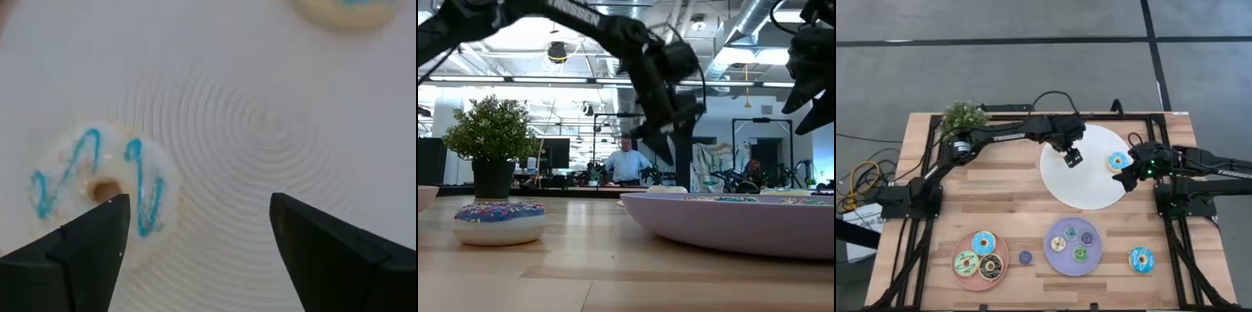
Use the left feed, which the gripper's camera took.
The white-iced donut at (99, 184) is located 6.5 centimetres from the end effector's fingertips.
